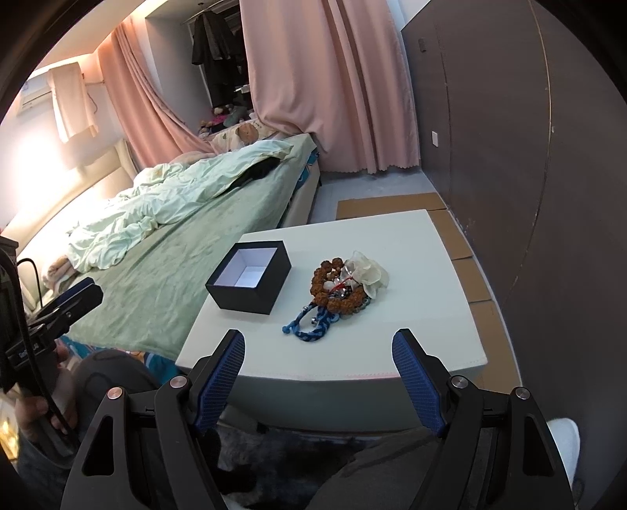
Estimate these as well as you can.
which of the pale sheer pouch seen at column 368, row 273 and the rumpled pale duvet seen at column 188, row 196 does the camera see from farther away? The rumpled pale duvet, by depth.
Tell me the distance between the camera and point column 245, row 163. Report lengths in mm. 944 mm.
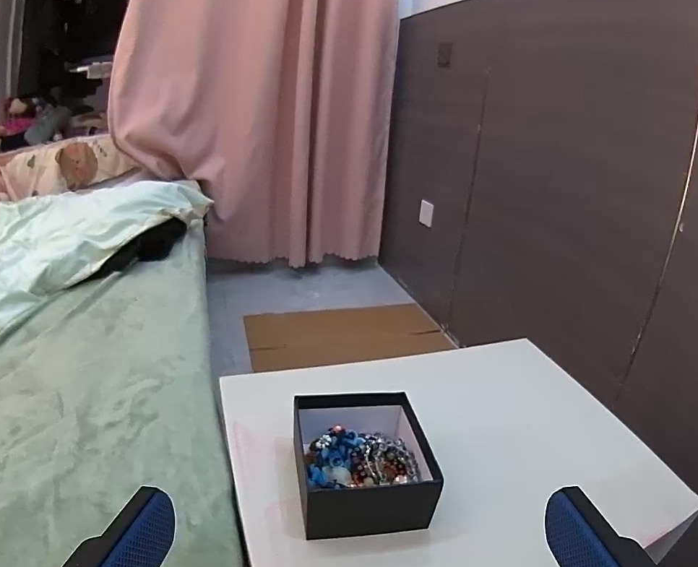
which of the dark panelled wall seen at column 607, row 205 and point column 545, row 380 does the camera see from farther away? The dark panelled wall seen at column 607, row 205, by depth.
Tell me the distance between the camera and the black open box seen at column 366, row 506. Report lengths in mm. 299 mm.
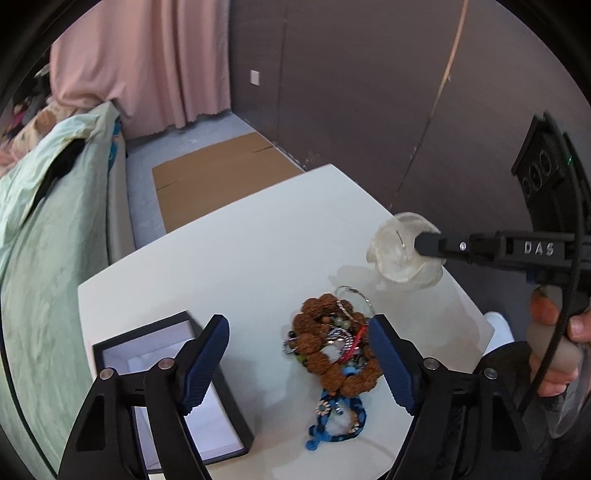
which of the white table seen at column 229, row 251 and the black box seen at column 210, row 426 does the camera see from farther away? The white table, by depth.
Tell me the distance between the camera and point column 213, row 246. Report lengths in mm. 261 mm.
